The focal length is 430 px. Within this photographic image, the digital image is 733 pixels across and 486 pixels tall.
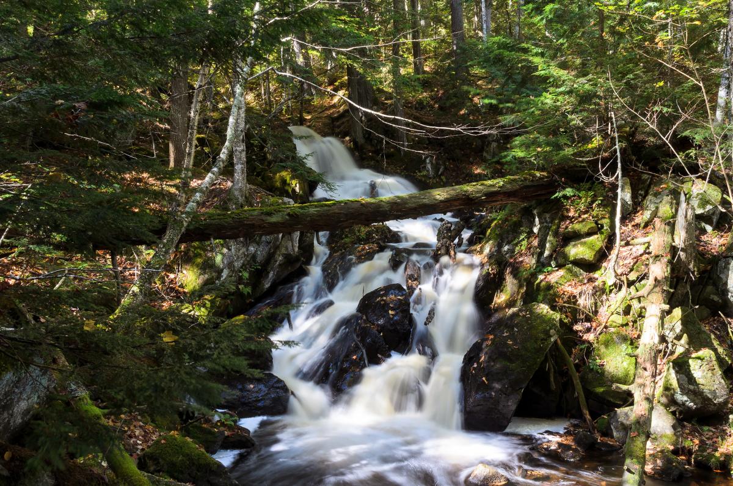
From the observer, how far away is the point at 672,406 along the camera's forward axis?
5.93 meters

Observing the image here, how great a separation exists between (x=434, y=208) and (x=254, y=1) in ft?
16.3

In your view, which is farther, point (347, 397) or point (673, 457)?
point (347, 397)

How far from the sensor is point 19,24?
9.52 feet

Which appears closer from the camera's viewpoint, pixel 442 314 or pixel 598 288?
pixel 598 288

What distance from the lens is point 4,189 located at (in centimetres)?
346

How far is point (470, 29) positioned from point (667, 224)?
23349 mm

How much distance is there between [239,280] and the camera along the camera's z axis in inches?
377

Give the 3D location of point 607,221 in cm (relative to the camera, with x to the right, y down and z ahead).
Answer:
(437, -39, 785)

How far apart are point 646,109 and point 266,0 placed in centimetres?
669

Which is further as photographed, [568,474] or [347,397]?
[347,397]

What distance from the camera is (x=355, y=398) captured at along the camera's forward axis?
7773 mm

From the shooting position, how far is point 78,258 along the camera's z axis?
6.98 m

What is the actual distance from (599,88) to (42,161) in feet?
25.9

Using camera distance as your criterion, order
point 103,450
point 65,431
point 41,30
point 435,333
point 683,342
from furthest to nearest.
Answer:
point 435,333
point 683,342
point 41,30
point 103,450
point 65,431

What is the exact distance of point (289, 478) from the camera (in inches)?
227

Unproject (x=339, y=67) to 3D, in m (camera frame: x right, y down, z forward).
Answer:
(-1.20, -7.92, 19.55)

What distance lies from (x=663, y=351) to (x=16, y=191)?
26.1ft

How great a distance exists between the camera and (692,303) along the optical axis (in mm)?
6820

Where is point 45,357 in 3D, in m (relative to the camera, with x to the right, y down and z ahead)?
(-1.83, 0.65, 2.47)

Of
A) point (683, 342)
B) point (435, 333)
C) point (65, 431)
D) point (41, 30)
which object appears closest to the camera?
point (65, 431)

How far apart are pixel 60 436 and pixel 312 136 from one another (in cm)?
1512

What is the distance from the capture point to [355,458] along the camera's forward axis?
20.3ft
